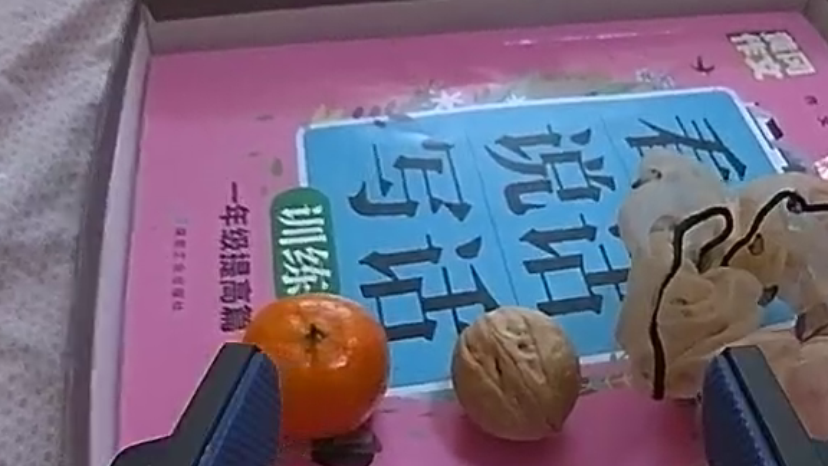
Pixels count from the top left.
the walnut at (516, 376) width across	32 millimeters
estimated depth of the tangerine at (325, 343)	210 millimeters
